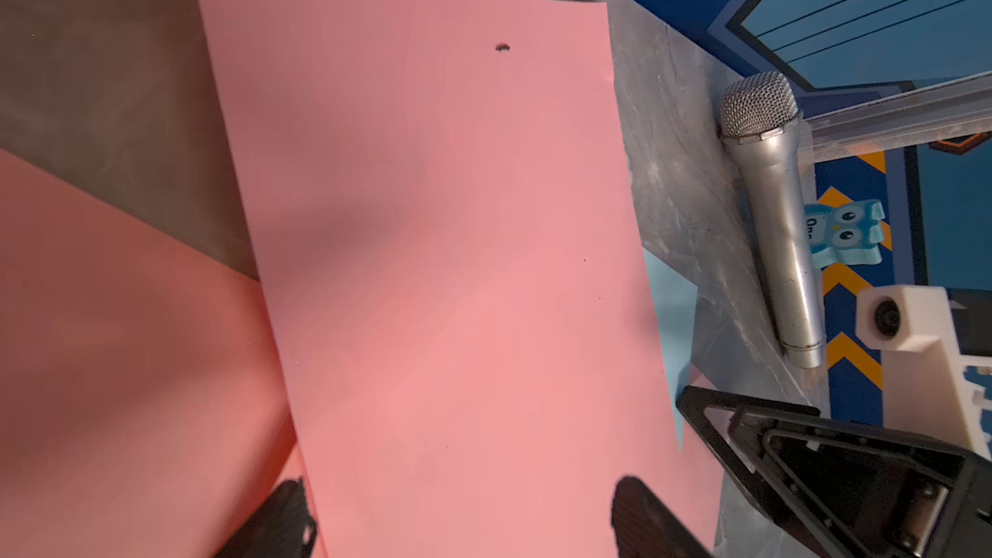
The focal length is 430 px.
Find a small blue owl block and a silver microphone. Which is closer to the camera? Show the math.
Small blue owl block: at (846, 231), depth ≈ 34.6 cm
Silver microphone: at (764, 123), depth ≈ 29.8 cm
Comparison: 29.8 < 34.6
Closer to the camera: silver microphone
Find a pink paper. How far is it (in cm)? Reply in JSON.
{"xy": [419, 99], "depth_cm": 16.5}
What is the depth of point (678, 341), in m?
0.274
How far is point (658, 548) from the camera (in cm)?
8.0
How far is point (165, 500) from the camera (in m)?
0.110
